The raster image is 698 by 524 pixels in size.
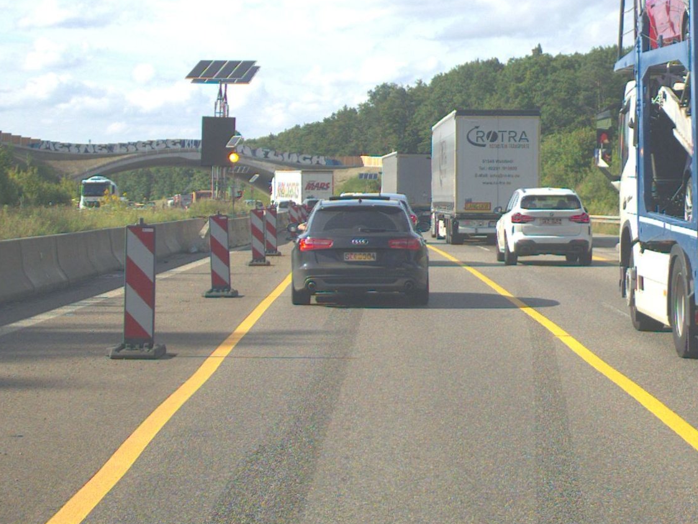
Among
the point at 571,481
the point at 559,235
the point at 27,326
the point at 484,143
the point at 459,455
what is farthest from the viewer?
the point at 484,143

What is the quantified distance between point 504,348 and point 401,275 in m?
6.90

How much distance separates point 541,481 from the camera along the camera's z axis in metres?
11.4

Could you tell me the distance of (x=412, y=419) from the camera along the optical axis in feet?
47.0

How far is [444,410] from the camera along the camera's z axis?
49.3 feet

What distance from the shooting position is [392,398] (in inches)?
619

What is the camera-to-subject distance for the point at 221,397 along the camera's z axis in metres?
15.7

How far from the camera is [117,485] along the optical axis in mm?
11175

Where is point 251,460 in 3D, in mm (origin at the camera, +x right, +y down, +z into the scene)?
(-551, 1121, 12157)

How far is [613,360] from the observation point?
19.4 m

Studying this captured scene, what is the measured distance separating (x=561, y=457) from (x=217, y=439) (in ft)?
7.39

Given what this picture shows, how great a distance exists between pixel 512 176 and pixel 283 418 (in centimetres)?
4914

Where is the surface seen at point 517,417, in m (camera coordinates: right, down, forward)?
(1.15, 1.05, 14.52)

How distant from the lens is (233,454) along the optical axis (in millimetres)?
12520

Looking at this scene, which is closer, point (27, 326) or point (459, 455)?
point (459, 455)

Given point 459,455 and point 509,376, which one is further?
point 509,376

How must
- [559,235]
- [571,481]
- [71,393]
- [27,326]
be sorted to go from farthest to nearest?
[559,235], [27,326], [71,393], [571,481]

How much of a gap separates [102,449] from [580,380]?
19.1ft

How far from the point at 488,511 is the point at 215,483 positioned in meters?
1.64

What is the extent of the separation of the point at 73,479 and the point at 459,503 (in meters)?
2.15

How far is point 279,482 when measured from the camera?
37.3 ft

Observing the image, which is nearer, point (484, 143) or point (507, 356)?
point (507, 356)

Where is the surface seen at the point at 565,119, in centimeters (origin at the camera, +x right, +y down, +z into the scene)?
(642, -420, 6288)
